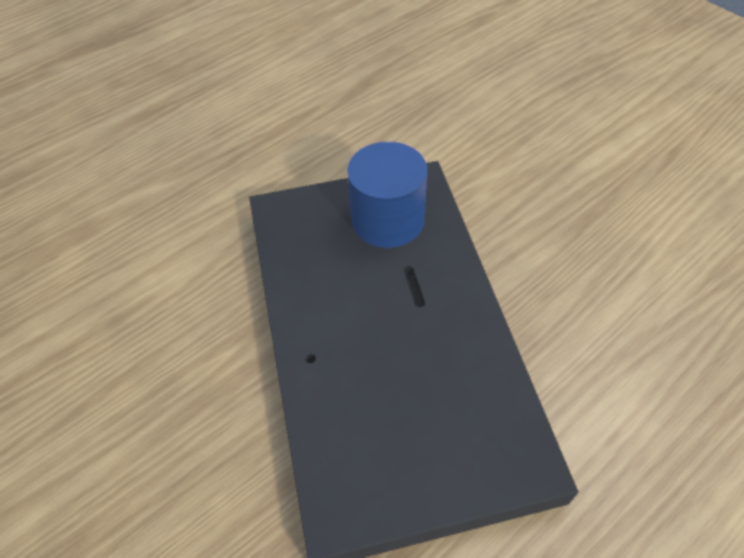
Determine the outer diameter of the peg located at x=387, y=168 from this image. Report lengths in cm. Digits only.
4
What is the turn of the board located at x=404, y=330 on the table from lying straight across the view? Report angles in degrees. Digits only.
77
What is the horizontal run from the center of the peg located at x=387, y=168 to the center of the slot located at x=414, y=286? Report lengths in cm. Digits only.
4
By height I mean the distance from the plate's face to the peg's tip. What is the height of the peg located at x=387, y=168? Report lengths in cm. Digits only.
4
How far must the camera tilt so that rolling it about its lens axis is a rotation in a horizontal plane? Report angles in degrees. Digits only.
35
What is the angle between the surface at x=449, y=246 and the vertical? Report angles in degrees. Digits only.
90
